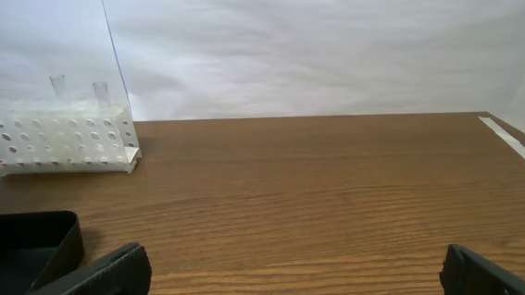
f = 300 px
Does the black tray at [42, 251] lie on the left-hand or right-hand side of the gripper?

left

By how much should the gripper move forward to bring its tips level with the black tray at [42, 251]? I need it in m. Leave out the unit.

0.127

